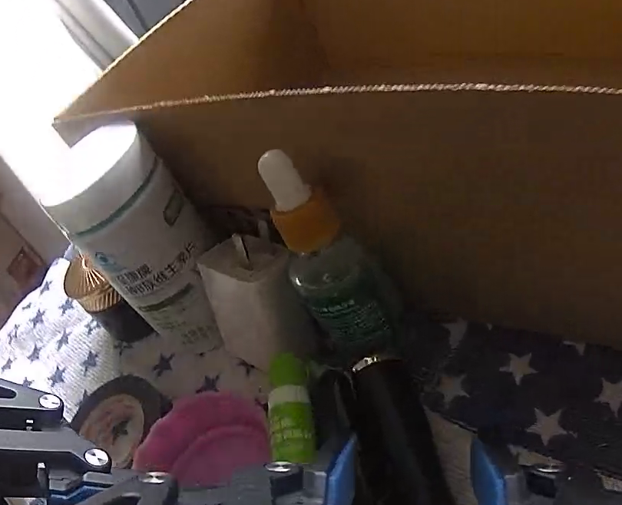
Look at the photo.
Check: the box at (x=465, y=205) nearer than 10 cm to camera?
no

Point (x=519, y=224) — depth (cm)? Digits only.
19

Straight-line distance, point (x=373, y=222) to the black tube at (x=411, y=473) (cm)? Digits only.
11

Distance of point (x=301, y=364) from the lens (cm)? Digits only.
24

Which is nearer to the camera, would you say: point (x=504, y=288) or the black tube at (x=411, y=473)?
black tube at (x=411, y=473)

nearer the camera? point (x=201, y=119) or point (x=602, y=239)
point (x=602, y=239)

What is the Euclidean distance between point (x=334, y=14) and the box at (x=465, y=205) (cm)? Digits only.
31

